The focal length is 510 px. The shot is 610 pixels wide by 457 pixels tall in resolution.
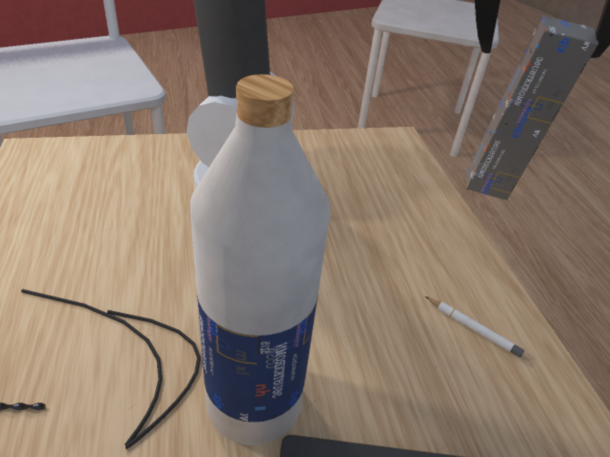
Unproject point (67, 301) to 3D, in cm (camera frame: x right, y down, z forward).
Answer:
(-25.0, 7.7, 53.5)

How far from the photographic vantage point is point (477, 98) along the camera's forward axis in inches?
95.73

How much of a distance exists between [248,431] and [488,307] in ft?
1.028

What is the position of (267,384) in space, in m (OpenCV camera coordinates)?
(-0.028, 0.117, 0.380)

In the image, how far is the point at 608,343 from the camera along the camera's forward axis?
1.363 m

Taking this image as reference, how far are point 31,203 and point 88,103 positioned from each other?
1.979 ft

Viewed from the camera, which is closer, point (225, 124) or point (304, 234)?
point (304, 234)

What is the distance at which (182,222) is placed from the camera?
65.0cm

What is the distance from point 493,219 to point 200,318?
153.8 cm

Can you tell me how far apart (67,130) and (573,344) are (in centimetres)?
184.2

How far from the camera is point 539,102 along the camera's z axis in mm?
494

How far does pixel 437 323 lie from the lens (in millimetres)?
560

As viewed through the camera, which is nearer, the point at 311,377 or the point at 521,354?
the point at 311,377

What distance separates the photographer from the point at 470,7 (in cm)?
197.6

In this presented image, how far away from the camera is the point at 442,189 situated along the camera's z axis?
754 mm

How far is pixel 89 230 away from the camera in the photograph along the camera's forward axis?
62.4 cm
